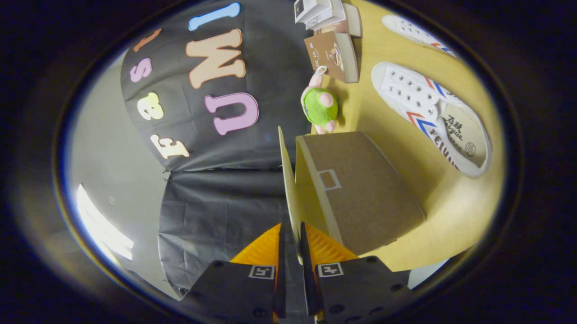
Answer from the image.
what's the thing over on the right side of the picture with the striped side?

it's a white sneaker with red and blue stripes.

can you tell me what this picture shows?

it's a fisheye view from a gripper reaching toward a brown box, with colorful letters on black material to the left and white shoes and a plush toy on a yellowish surface to the right.

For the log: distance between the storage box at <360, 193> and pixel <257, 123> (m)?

0.846

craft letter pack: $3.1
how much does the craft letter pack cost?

the craft letter pack costs $3.1.

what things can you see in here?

there are colorful letters, white shoes, a green and pink soft toy, some boxes, black material and a gripper with black and orange fingers.

